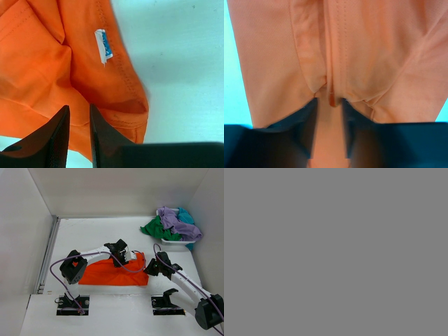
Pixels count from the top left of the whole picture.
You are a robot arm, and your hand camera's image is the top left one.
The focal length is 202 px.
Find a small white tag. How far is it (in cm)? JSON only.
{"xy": [103, 46], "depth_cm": 15.8}
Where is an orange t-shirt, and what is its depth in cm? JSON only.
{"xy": [18, 60], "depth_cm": 20.3}
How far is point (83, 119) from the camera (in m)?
0.186
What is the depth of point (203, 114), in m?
0.153
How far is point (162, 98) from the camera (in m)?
0.164
